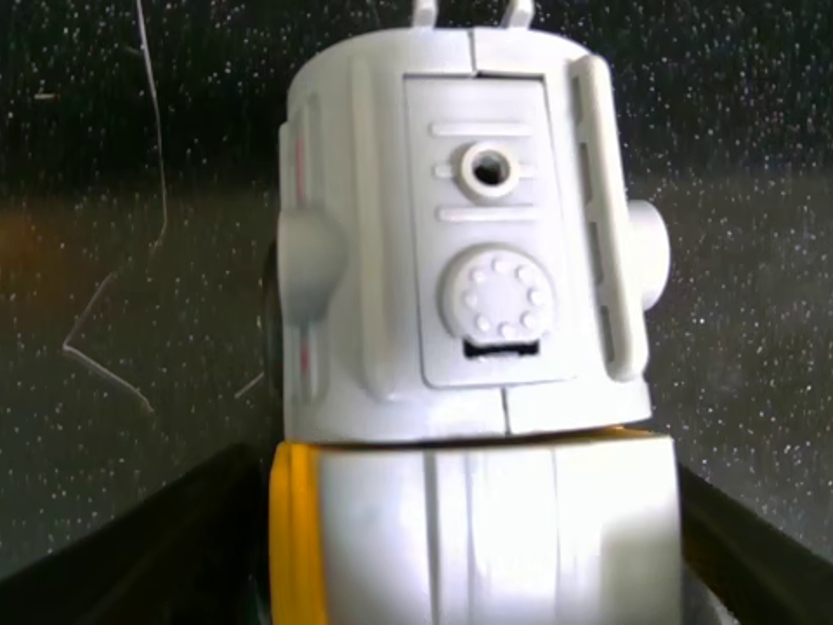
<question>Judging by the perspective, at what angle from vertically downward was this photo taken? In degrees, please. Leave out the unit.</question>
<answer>14</answer>
